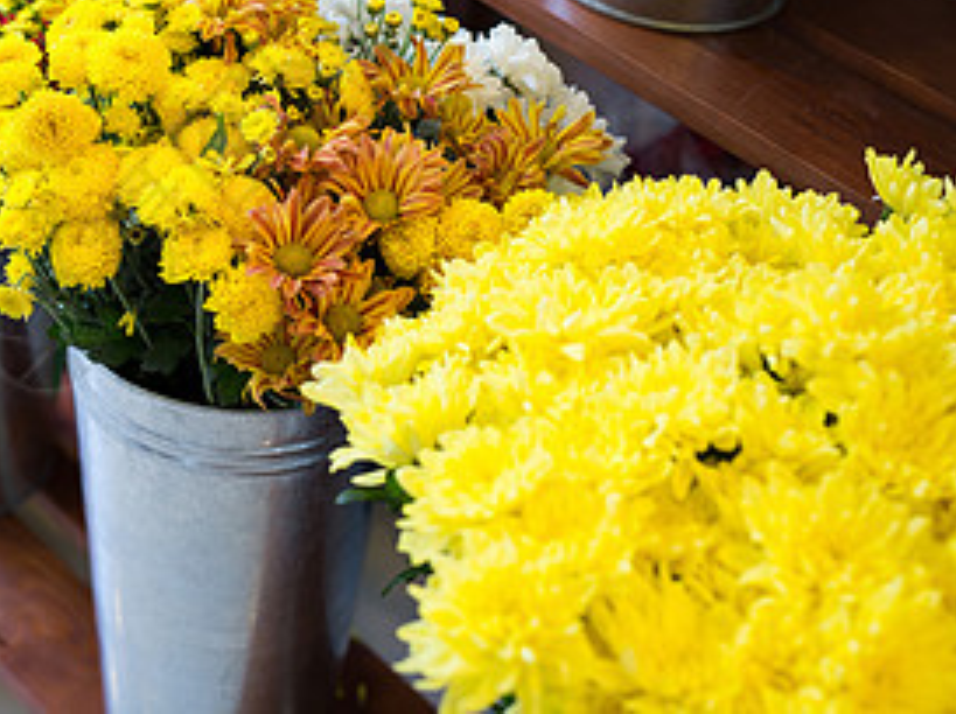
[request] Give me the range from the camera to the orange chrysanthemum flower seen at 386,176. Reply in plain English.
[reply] Seen from the camera, the orange chrysanthemum flower seen at 386,176 lies at a depth of 146 centimeters.
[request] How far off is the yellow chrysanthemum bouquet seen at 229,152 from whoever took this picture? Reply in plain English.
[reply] The depth of the yellow chrysanthemum bouquet seen at 229,152 is 147 centimeters.
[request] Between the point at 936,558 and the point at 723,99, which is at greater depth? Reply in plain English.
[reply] Comparing how far the point at 936,558 and the point at 723,99 are from the camera, the farther is the point at 723,99.
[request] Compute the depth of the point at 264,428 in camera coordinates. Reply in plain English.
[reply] The point at 264,428 sits 155 centimeters from the camera.
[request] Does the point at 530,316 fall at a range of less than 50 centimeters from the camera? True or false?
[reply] False.
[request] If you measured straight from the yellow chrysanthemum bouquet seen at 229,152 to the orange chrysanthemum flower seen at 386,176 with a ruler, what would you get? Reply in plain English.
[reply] Taking depth into account, the yellow chrysanthemum bouquet seen at 229,152 and the orange chrysanthemum flower seen at 386,176 are 9 centimeters apart.
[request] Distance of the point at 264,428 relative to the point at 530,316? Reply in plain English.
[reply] The distance from the point at 530,316 to the point at 264,428 is 25 centimeters.
